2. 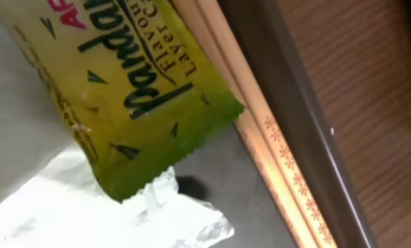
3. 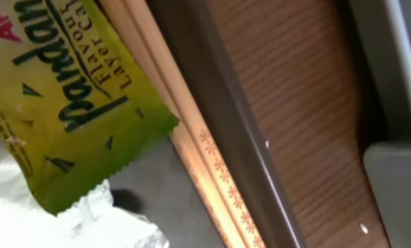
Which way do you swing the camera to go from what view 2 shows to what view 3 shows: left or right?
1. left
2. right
2
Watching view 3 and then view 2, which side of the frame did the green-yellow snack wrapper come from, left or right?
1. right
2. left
2
